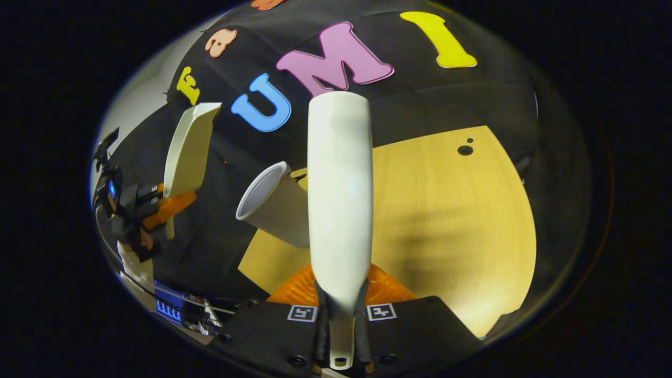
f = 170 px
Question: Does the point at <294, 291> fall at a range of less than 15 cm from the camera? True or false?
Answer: true

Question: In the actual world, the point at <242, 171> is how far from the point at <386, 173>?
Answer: 72.0 cm

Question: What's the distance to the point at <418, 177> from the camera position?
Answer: 43.4 cm

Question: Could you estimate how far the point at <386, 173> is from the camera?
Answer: 51.9 cm

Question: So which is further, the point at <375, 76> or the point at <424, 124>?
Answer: the point at <424, 124>

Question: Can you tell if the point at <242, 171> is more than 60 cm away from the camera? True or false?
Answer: true

